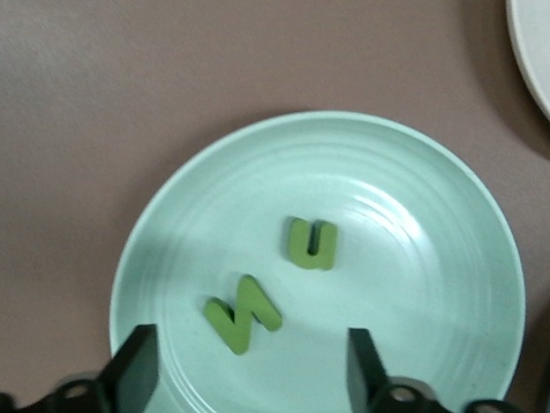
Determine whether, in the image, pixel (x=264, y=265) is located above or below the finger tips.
above

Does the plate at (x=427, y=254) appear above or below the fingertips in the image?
above

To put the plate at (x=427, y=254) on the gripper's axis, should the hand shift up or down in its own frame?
up

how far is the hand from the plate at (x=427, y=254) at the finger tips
11.4 cm

